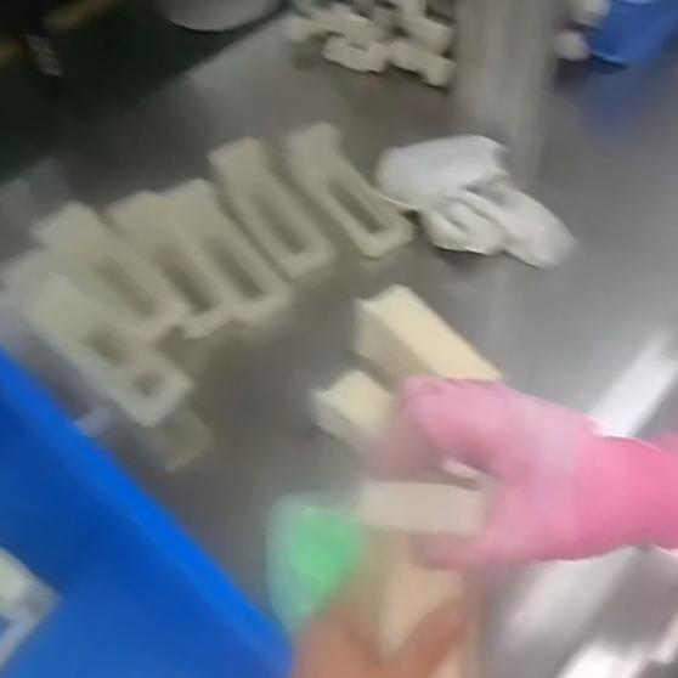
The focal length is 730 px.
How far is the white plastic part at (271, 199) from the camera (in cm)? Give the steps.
Edge pixels: (224, 144), (310, 273)
Real size: about 16.1 cm
Size in pixels = sqrt((310 - 224)^2 + (273 - 144)^2) = 155 px
Depth = focal length * real size / size in pixels = 730 * 16.1 / 155 = 75.8 cm
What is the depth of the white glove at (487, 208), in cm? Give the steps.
Edge pixels: (415, 143), (545, 266)
Real size: about 17.8 cm
Size in pixels = sqrt((545 - 415)^2 + (266 - 143)^2) = 179 px
Depth = focal length * real size / size in pixels = 730 * 17.8 / 179 = 72.6 cm
